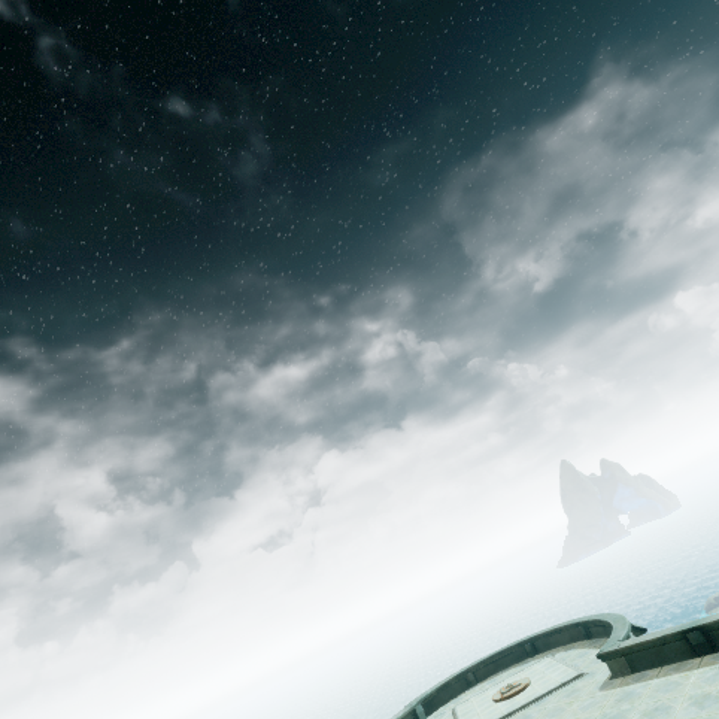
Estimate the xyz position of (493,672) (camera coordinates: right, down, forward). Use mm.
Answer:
(7752, 17531, 26928)

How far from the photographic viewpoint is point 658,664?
16513 millimetres

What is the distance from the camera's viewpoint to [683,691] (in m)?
13.9

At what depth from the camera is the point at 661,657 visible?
16.5 metres

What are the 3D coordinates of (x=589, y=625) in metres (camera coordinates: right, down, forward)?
(11.90, 13.46, 23.85)

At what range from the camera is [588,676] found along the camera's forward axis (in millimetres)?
19091

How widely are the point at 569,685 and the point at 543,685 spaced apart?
1.58 metres

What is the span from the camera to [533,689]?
67.5 ft

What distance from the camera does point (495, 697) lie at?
2176 cm

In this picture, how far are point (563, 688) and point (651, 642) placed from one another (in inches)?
184

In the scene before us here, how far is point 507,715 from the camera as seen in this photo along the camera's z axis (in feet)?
63.2

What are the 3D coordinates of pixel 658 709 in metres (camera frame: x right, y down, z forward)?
(8.85, 10.19, 13.65)

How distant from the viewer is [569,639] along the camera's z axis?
82.9ft

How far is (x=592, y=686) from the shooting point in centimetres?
1779

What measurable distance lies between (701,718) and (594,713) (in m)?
4.34
